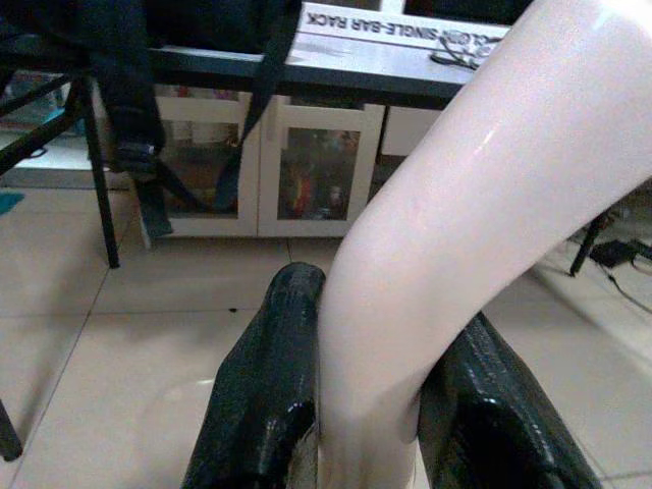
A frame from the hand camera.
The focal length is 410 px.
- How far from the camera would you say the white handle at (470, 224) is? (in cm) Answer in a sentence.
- In camera coordinates, the white handle at (470, 224) has a depth of 5.8 centimetres.
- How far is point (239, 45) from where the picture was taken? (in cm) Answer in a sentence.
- The distance between the lens and point (239, 45) is 40.9 centimetres.
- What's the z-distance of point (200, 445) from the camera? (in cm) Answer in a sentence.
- Point (200, 445) has a depth from the camera of 5.6 centimetres.
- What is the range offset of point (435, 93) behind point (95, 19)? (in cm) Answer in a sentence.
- From the camera, point (435, 93) is more distant than point (95, 19) by 14.0 centimetres.
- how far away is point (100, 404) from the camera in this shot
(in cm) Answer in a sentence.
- The camera is separated from point (100, 404) by 79.4 centimetres.
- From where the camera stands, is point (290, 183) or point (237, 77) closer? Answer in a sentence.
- Comparing point (290, 183) with point (237, 77), the nearer to the camera is point (237, 77).
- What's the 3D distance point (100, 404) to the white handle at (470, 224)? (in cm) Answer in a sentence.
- The distance of point (100, 404) from the white handle at (470, 224) is about 92.4 centimetres.
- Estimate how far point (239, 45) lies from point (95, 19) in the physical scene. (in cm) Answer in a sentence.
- The real-world distance between point (95, 19) and point (239, 45) is approximately 15.4 centimetres.
